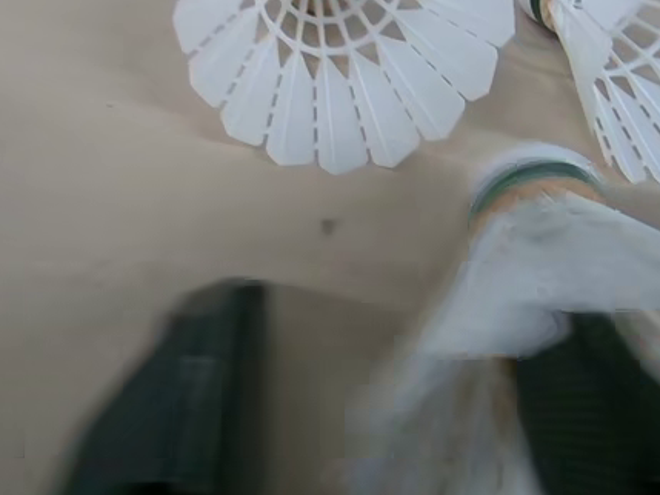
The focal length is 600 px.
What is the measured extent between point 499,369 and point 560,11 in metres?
0.112

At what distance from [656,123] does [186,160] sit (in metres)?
0.113

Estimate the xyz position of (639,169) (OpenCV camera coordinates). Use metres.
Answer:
(0.071, -0.018, 0.137)

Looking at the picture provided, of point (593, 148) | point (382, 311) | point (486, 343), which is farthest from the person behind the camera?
point (593, 148)

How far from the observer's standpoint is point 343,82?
0.129m

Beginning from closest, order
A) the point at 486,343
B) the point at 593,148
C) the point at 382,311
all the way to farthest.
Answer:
the point at 486,343, the point at 382,311, the point at 593,148

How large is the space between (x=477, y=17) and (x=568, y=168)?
0.129 feet

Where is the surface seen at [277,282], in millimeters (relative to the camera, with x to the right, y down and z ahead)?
(-9, 6, 106)

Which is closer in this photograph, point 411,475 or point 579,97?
point 411,475

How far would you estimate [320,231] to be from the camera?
0.114 m

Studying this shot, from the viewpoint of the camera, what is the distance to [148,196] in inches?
4.48

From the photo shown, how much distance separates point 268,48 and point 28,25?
6.0 centimetres

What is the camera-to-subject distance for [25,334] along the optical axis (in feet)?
0.305

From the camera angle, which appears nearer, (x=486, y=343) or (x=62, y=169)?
(x=486, y=343)

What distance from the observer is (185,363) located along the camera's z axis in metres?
0.073

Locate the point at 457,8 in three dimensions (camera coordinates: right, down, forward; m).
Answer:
(0.028, -0.053, 0.131)

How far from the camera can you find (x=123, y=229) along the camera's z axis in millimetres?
108

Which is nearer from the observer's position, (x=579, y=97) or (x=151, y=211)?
(x=151, y=211)

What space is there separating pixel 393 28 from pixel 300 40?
0.021 m

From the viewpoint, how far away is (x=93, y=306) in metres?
0.097

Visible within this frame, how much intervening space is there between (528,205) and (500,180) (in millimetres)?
17

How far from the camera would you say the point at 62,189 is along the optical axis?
0.112 metres

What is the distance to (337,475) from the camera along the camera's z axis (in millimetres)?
88
